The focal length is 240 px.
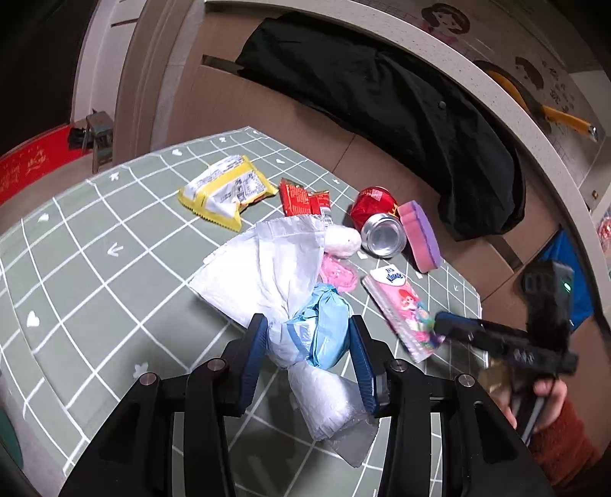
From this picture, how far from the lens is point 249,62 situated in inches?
13.77

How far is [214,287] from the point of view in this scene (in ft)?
0.395

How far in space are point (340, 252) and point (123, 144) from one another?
67.8 centimetres

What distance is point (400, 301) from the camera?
23.6 centimetres

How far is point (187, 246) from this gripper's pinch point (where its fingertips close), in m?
0.125

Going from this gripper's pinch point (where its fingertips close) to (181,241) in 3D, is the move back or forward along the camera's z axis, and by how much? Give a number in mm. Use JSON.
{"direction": "forward", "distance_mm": 55}

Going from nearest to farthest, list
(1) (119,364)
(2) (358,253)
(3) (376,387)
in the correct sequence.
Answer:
(3) (376,387) → (1) (119,364) → (2) (358,253)

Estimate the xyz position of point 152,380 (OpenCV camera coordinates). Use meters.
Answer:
(-0.054, 0.043, 0.061)

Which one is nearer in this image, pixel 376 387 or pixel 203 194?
pixel 376 387

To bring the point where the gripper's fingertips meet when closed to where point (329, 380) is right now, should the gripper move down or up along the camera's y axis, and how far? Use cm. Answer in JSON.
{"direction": "down", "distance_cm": 1.9}

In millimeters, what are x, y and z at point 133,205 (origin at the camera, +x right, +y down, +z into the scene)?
(-171, -53, 182)

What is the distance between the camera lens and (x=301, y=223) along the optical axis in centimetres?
12.1

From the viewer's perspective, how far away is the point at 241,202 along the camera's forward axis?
0.239m

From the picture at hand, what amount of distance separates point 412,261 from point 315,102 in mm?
329

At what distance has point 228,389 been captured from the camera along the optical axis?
2.61 inches

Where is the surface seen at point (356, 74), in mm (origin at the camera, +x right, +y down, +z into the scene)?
(84, -308, 299)

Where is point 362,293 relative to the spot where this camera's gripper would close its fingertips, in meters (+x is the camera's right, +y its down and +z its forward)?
(0.061, 0.003, 0.116)

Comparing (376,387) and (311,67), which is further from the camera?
(311,67)

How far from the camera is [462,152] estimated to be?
0.976 ft

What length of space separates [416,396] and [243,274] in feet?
0.328

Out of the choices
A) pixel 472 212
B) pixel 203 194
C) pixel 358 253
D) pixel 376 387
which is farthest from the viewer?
pixel 472 212

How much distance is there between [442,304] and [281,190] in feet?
0.940

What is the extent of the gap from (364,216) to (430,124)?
0.201 m

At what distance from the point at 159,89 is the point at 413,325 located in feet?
2.378

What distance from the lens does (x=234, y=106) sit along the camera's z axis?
0.429 meters

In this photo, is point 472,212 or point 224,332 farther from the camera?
point 472,212

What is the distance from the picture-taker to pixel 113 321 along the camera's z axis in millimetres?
115
